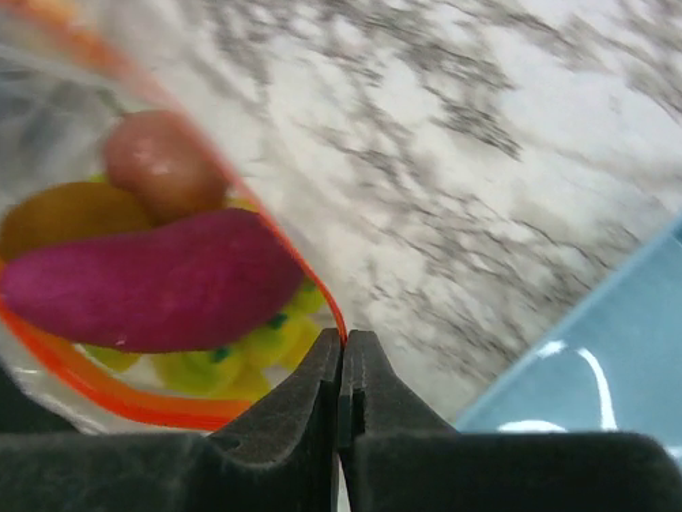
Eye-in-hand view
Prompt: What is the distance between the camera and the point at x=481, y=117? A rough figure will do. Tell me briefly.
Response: The point at x=481, y=117 has a depth from the camera of 0.40 meters.

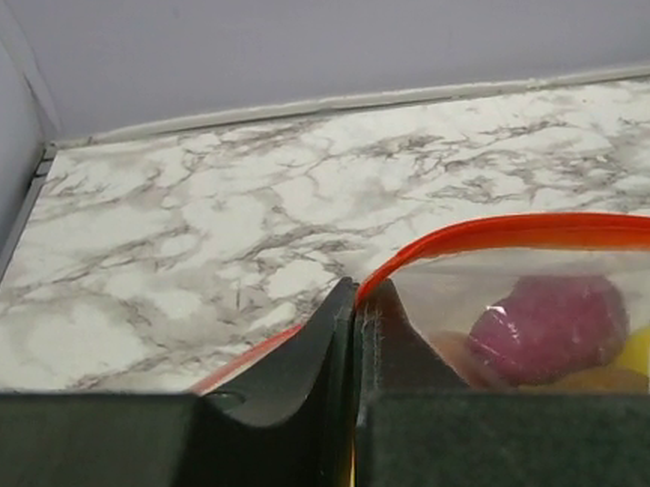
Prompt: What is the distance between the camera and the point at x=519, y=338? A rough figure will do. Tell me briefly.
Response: The point at x=519, y=338 has a depth from the camera of 0.17 meters.

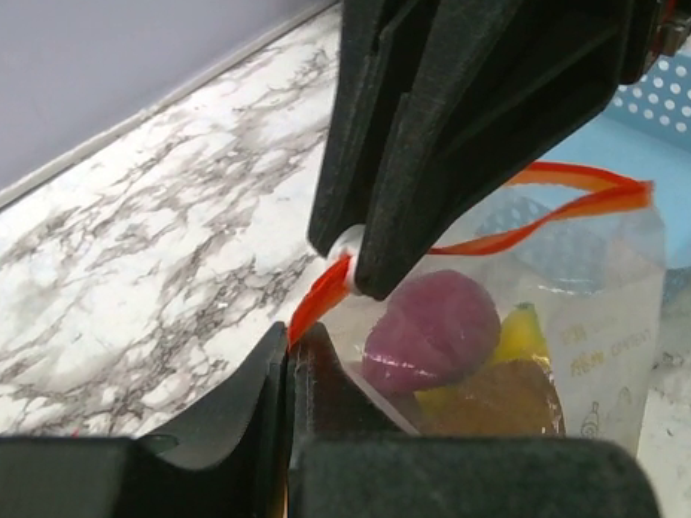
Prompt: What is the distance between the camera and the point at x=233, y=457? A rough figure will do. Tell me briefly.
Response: The point at x=233, y=457 has a depth from the camera of 0.06 meters.

